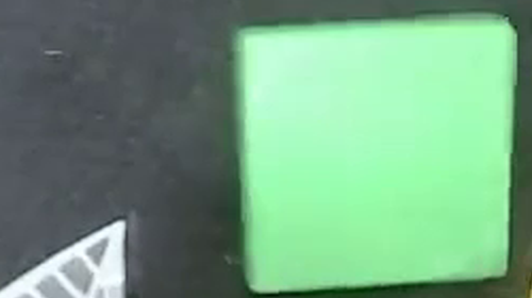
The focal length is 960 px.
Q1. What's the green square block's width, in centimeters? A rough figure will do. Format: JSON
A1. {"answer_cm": 4}

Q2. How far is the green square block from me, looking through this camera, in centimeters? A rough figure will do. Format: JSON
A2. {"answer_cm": 13}

